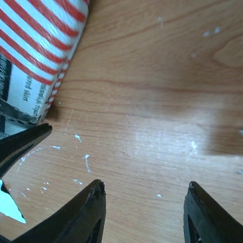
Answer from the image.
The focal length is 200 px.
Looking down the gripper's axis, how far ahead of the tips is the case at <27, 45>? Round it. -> 3 cm
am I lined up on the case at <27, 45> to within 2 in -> Nope
